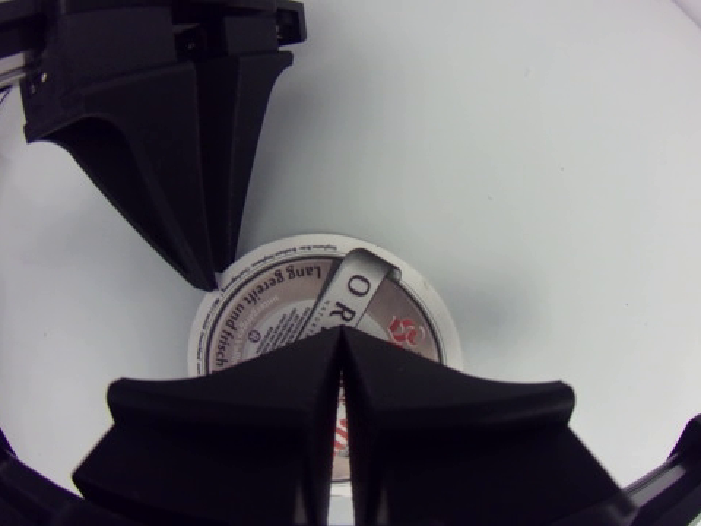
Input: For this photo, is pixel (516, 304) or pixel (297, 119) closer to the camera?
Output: Pixel (516, 304).
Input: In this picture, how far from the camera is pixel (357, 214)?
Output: 126 mm.
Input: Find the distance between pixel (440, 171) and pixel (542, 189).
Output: 45 mm.
